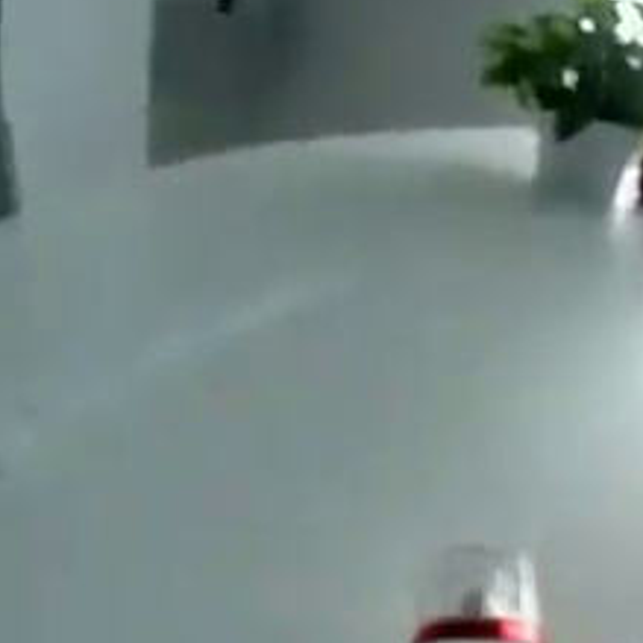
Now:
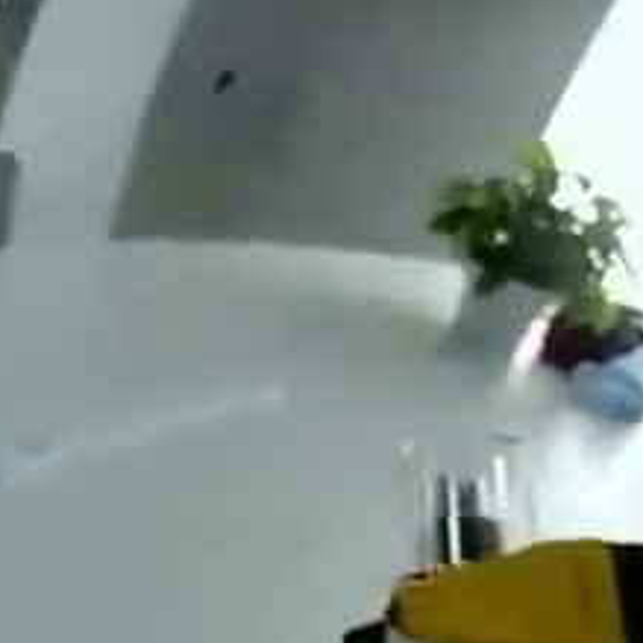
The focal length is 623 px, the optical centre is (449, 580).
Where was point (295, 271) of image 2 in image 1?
[344, 154]
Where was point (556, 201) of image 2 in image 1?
[621, 31]
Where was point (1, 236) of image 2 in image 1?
[10, 204]
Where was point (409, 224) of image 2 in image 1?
[457, 87]
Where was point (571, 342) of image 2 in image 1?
out of view
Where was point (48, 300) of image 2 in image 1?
[60, 247]
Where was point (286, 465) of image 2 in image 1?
[367, 363]
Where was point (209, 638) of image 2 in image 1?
[288, 635]
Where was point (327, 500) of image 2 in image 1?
[427, 399]
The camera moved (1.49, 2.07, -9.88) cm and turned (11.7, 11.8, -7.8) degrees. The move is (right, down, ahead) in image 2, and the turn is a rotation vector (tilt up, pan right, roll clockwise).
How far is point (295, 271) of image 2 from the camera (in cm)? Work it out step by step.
Match in image 1: (344, 154)
Lens distortion: too large to triangulate
Depth by eye: about 100.6 cm
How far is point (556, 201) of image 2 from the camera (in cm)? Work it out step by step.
Match in image 1: (621, 31)
Lens distortion: too large to triangulate
Depth by eye: about 86.6 cm
